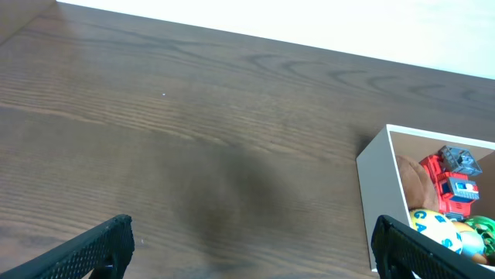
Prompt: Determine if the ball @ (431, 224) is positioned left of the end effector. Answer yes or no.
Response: No.

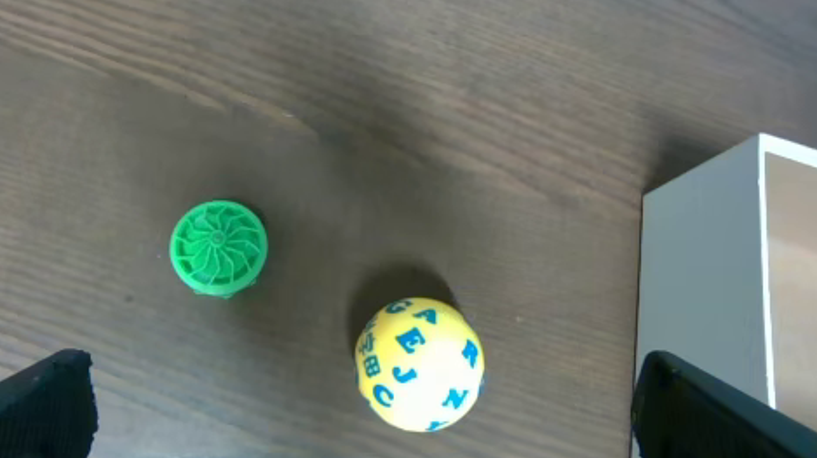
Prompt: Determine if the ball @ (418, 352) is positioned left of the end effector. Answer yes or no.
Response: No.

